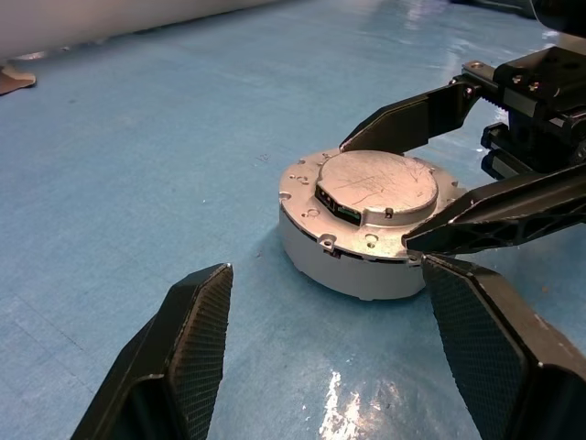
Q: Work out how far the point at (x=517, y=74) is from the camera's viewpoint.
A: 15.5 cm.
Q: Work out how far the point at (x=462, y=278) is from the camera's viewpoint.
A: 8.0 cm.
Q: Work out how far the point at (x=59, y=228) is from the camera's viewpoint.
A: 22.1 cm.
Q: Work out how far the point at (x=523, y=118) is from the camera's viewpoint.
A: 15.9 cm.
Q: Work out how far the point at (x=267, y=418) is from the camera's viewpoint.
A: 14.1 cm.
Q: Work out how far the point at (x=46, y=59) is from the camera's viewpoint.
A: 42.2 cm.
